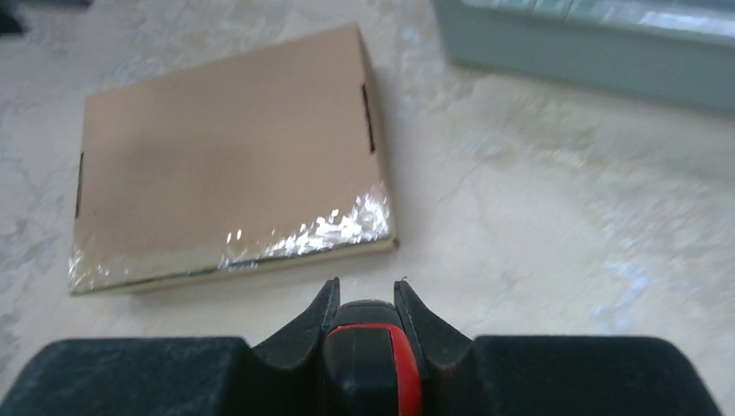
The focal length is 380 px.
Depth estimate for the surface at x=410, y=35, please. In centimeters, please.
Around 36.7 cm

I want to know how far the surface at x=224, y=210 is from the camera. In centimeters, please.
Around 28.5 cm

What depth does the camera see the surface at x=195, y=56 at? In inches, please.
Around 16.2 in

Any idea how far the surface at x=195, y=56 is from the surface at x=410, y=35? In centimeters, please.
Around 23.7 cm

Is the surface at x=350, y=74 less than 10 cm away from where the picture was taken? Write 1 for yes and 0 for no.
0

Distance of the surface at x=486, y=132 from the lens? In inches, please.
Around 12.9 in

